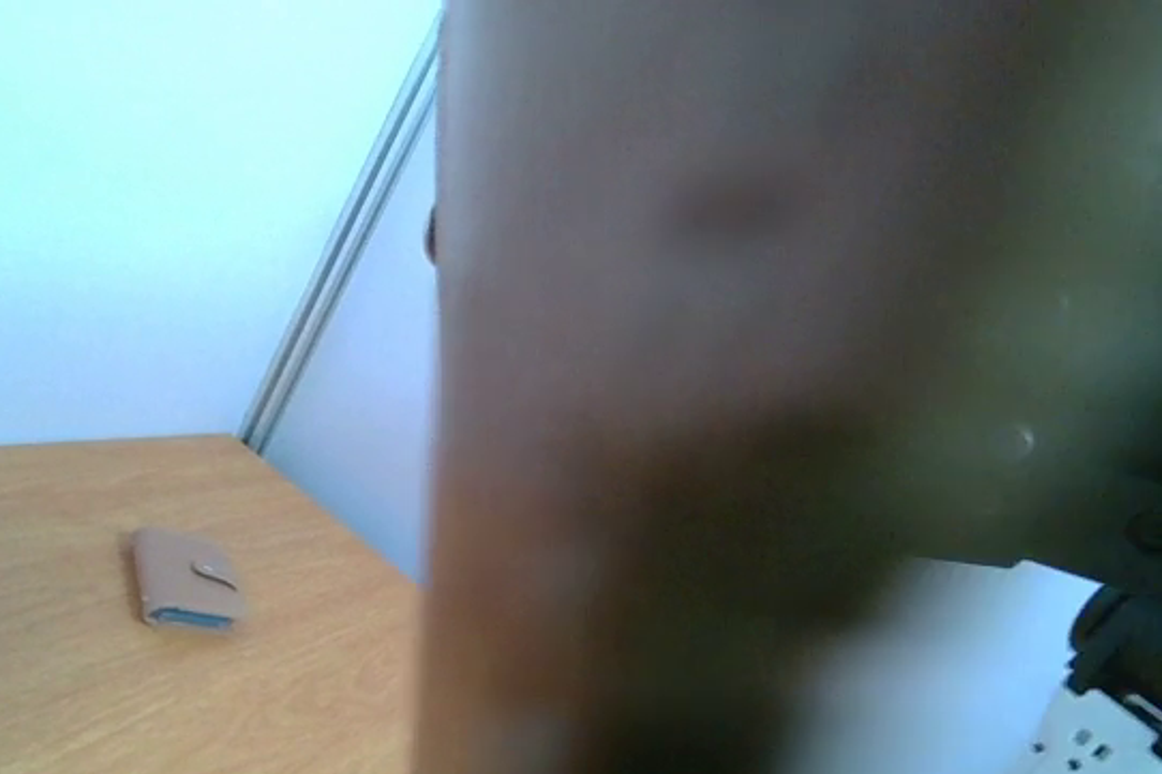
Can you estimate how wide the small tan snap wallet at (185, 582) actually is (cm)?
8.1 cm.
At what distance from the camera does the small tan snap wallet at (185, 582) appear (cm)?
65.8 cm.
